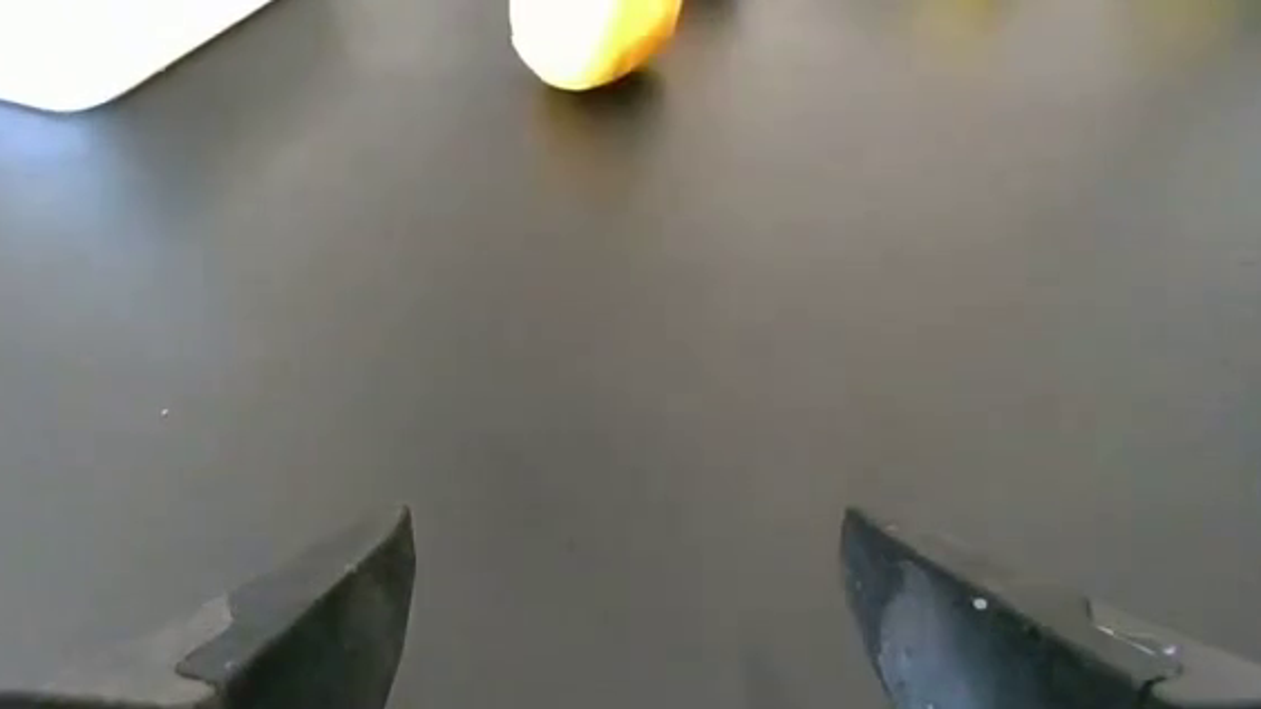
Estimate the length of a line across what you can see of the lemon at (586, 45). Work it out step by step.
Physical size ≈ 5.8 cm
Endpoints: (515, 45), (662, 45)
Size in the image = 662 − 515 = 147 px
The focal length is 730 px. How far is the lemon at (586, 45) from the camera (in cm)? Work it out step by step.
Depth = focal length × physical size ÷ size in the image = 730 × 5.8 ÷ 147 = 28.8 cm
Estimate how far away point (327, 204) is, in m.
0.251
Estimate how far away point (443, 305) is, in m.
0.215
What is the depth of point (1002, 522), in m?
0.160
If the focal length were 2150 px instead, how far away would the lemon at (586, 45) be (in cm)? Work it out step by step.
Depth = focal length × physical size ÷ size in the image = 2150 × 5.8 ÷ 147 = 84.8 cm
